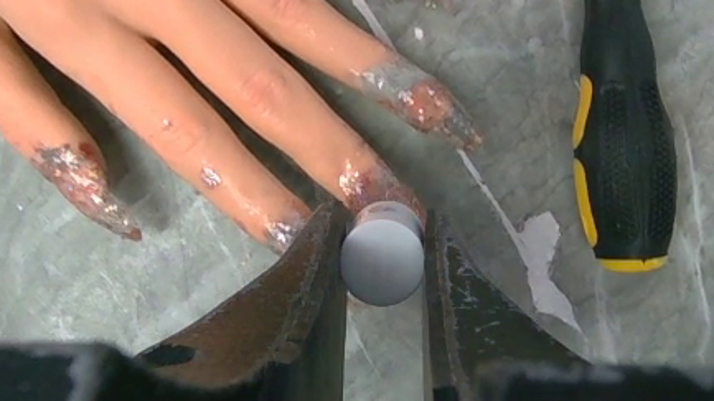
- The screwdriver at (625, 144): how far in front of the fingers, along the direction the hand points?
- 2.9 cm.
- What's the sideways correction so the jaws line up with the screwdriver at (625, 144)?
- Right 5.5 cm.
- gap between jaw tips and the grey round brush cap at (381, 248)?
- 2.4 cm.
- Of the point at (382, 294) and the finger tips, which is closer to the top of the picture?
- The finger tips.
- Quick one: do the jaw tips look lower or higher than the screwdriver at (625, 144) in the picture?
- Lower.
